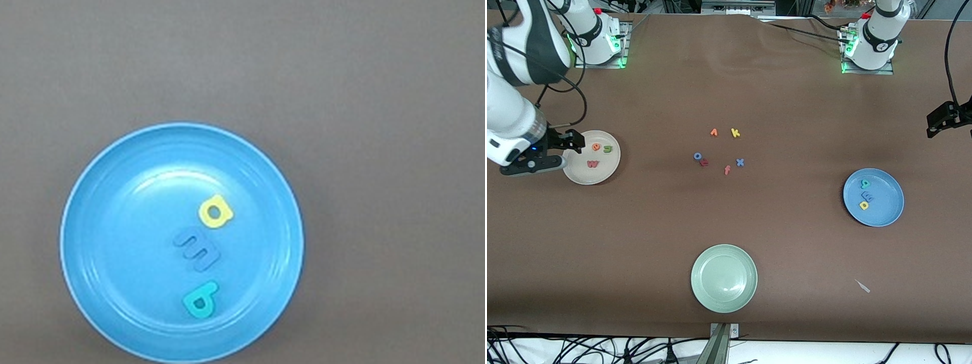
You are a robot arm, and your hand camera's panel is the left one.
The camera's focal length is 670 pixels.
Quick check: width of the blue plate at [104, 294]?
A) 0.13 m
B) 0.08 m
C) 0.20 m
C
